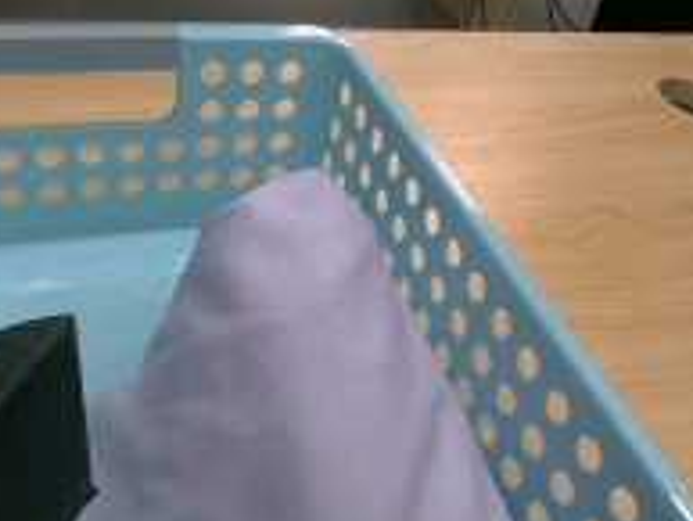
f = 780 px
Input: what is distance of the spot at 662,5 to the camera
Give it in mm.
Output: 1433 mm or so.
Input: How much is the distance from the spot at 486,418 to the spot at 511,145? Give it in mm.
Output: Estimated: 231 mm.
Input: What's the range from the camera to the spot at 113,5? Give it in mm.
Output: The depth is 1656 mm.
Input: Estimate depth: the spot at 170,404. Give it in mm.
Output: Somewhere near 170 mm.
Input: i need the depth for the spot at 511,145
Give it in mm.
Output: Estimated at 430 mm.
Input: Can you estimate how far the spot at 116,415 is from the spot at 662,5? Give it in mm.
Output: Approximately 1478 mm.
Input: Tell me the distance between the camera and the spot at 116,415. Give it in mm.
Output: It's roughly 187 mm from the lens.
